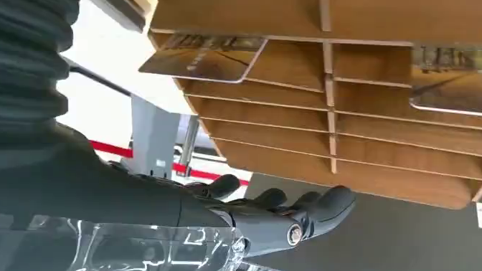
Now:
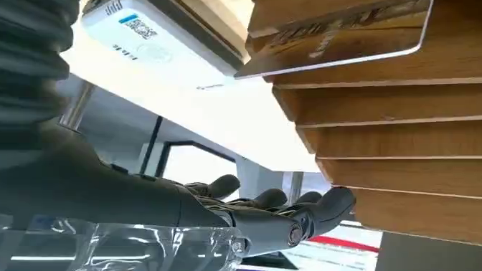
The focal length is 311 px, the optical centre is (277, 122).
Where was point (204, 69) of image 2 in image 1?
[104, 21]
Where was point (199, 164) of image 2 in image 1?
[86, 95]
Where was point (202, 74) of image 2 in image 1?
[102, 25]
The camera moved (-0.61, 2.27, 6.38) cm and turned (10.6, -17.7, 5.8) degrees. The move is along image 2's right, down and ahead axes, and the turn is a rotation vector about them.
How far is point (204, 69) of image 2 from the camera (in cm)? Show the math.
Same point in image 1: (104, 21)
Lens distortion: small
Corrected for the turn = (104, 21) rotated by (-10.6, 17.7, -5.8) degrees = (213, 100)
Parallax in y = 100 − 69 = 31 px
Pixels from centre = 100 − 122 = -22 px
Depth = (focal length × move down − pixels from centre × move ahead) ÷ parallax = (311 × 2.27 − (-22) × 6.38) ÷ 31 = (705.97 − (-140.36)) ÷ 31 = 846.33 ÷ 31 = 27.3 cm
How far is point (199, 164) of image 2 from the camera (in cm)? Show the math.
Same point in image 1: (86, 95)
Lens distortion: small
Corrected for the turn = (86, 95) rotated by (-10.6, 17.7, -5.8) degrees = (201, 166)
Parallax in x = 201 − 199 = 2 px, too small to triangulate
Depth ≈ 380.8 cm
